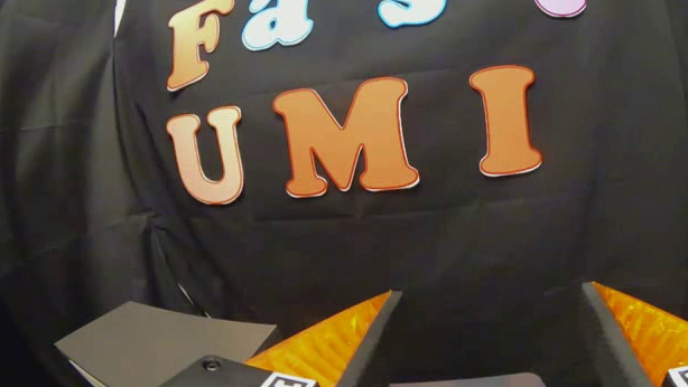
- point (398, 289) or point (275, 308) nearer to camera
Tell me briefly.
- The nearer one is point (398, 289).
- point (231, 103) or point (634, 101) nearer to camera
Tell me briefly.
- The nearer one is point (634, 101).
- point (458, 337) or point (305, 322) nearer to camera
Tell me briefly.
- The nearer one is point (458, 337).
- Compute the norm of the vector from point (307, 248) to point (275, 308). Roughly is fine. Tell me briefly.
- Best guess: 324 millimetres.
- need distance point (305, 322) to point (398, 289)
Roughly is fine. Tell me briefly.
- Estimated: 385 millimetres.
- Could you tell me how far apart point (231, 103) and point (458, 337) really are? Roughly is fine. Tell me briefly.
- 1033 millimetres or so.
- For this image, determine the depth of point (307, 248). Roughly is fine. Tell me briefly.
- I'd say 1070 millimetres.
